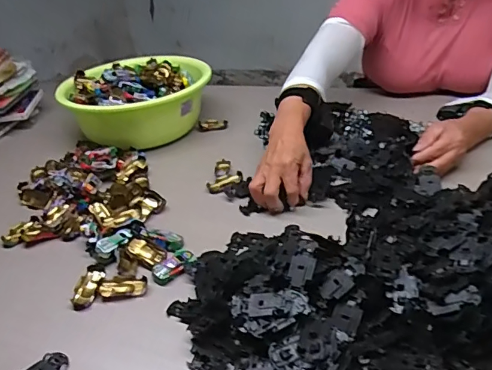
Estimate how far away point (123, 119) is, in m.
0.924
